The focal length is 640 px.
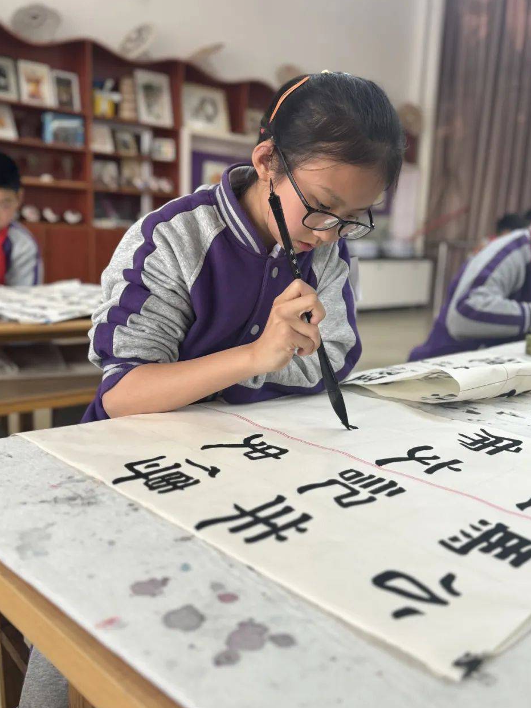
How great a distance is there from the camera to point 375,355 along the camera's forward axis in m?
4.19

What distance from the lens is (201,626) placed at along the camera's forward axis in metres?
0.38

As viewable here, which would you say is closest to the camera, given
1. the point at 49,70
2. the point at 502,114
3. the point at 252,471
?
the point at 252,471

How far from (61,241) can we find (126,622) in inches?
178

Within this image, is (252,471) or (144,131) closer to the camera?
(252,471)

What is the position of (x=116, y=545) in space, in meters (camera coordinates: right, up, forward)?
(-0.11, -0.14, 0.47)

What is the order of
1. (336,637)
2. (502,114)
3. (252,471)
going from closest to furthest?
1. (336,637)
2. (252,471)
3. (502,114)

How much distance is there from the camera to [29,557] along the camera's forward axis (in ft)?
1.49

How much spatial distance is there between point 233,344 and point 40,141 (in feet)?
12.9

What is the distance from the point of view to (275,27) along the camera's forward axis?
5.65 metres

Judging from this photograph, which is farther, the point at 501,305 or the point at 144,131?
the point at 144,131

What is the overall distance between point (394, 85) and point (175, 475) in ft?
22.2

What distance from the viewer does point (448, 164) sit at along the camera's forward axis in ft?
21.0

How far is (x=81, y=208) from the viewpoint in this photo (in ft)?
15.6

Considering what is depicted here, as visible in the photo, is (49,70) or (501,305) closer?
(501,305)

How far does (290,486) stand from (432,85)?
268 inches

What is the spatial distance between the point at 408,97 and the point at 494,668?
7078 mm

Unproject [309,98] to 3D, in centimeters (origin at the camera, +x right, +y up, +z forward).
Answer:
(6, 33, 83)

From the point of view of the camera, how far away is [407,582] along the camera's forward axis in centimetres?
43

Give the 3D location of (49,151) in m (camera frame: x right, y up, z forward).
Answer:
(-1.56, 1.45, 4.64)

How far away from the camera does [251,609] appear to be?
399 mm

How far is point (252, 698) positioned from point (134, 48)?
5068 millimetres

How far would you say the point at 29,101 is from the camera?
4307 millimetres
